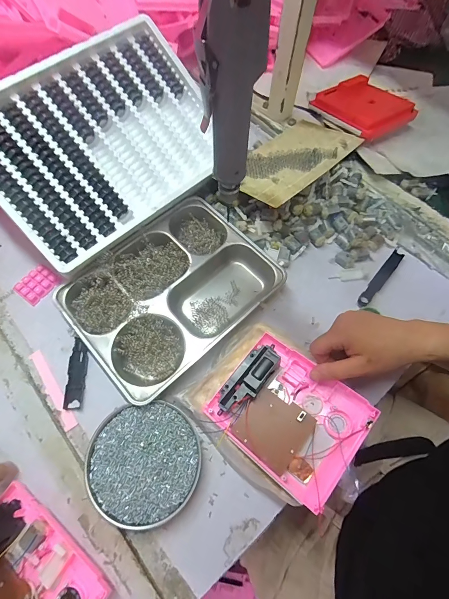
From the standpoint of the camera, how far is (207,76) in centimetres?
22.4

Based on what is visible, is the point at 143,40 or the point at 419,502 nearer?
the point at 419,502

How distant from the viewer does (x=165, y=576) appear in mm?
327

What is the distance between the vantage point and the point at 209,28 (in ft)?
0.648

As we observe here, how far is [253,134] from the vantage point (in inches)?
25.33

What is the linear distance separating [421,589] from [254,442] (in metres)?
0.221

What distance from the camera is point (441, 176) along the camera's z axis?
56.7cm

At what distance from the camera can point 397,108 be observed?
58.1 centimetres

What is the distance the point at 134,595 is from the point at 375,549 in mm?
276

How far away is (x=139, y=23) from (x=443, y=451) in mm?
746

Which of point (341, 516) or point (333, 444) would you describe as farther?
point (341, 516)

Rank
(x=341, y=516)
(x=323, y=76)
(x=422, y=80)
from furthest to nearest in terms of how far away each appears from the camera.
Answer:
(x=323, y=76)
(x=422, y=80)
(x=341, y=516)

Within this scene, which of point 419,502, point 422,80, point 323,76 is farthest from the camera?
point 323,76

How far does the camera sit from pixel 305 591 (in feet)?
1.308

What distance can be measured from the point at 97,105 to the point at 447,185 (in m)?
0.603

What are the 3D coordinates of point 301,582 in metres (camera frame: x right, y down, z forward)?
(0.104, 0.383, 0.403)

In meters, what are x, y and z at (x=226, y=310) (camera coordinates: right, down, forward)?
(0.003, 0.017, 0.463)

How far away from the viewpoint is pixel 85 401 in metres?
0.406

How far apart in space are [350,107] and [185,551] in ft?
2.454

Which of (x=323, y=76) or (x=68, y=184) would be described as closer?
(x=68, y=184)

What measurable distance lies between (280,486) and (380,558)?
5.79 inches

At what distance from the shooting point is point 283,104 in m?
0.585

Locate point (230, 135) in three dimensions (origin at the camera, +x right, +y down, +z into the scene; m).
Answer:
(0.005, -0.142, 0.267)
